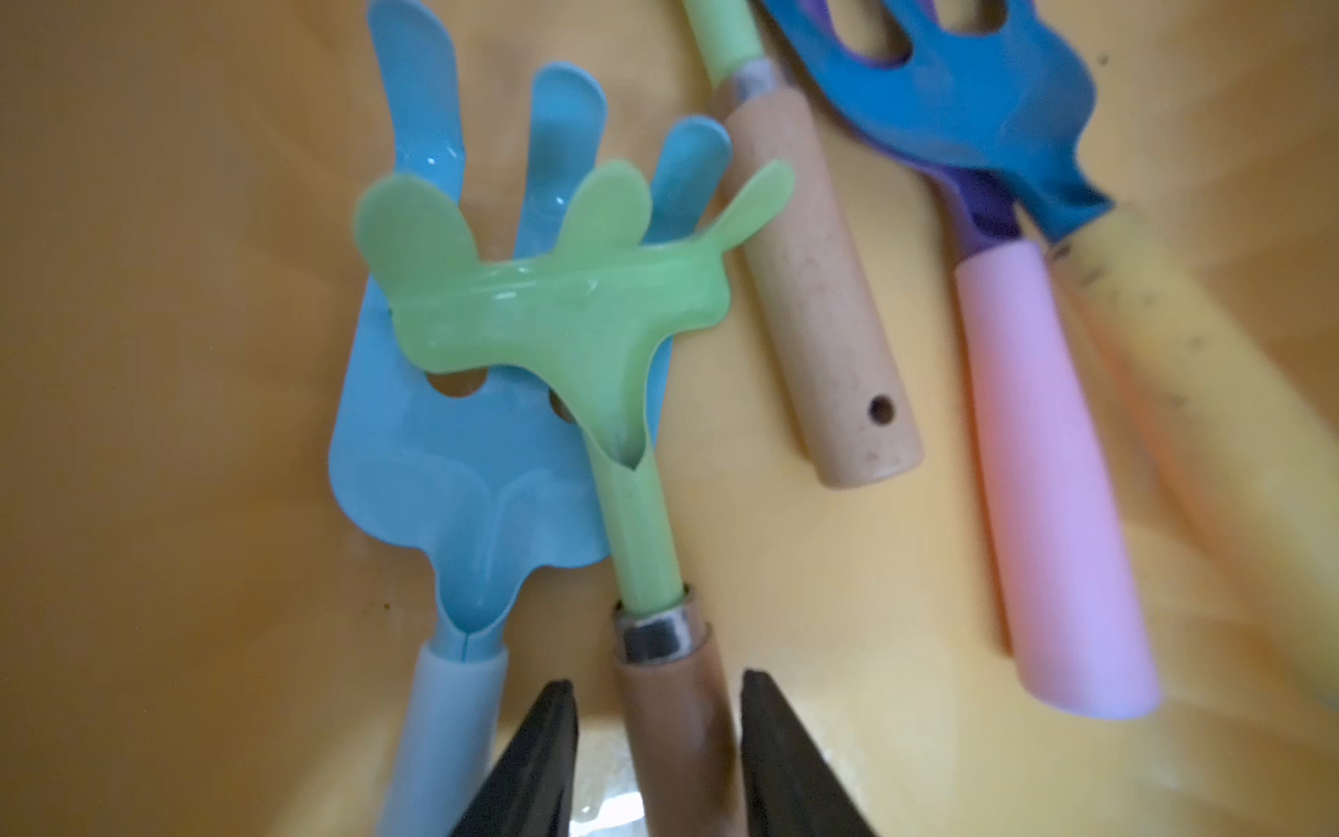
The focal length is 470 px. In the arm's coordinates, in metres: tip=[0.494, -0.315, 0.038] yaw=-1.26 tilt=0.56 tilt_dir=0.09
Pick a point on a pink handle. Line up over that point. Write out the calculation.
Pink handle: at (1071, 597)
Where the gripper would land: (658, 693)
Error right in the image ≈ 0.086 m
Error up in the image ≈ 0.017 m
Image right, in the arm's axes = (cos(yaw), sin(yaw)) = (cos(-1.26), sin(-1.26)) = (0.306, -0.952)
Image up, in the arm's axes = (-sin(yaw), cos(yaw)) = (0.952, 0.306)
Move = error right · image right + error up · image up = 0.086 · (0.306, -0.952) + 0.017 · (0.952, 0.306) = (0.042, -0.077) m
Target = tip + move = (0.494, -0.315) + (0.042, -0.077) = (0.536, -0.392) m
Distance to move = √(0.042² + (-0.077)²) = 0.088 m
Lined up to begin with (within 0.02 m)? 0.088 ≥ 0.02, so no
